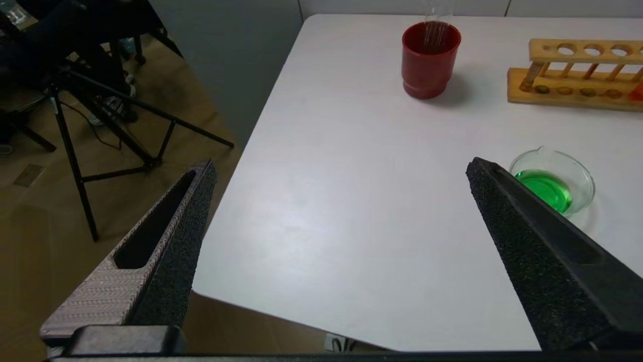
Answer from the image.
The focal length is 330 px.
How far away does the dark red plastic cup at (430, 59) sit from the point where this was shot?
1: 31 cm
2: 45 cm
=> 2
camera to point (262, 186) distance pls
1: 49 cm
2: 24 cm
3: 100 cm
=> 1
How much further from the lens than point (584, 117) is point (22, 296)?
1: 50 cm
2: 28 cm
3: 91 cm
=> 3
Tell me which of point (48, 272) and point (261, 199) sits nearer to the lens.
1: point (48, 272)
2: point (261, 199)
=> 2
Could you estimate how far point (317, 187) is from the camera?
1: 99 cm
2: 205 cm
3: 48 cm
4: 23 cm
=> 3
